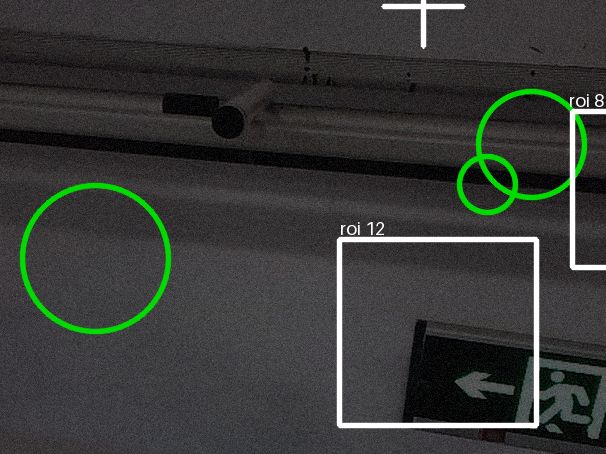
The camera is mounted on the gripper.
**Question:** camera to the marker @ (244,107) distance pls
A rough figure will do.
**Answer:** About 288 mm.

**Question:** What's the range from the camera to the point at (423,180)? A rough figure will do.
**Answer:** About 396 mm.

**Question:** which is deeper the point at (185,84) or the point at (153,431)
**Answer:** The point at (153,431).

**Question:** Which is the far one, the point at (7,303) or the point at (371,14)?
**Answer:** The point at (7,303).

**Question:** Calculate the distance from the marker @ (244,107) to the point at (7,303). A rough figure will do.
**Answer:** About 314 mm.

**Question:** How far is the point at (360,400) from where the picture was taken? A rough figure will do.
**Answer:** About 472 mm.

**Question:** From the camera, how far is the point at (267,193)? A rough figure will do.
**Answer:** About 416 mm.

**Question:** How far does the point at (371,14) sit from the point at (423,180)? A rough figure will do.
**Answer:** About 105 mm.

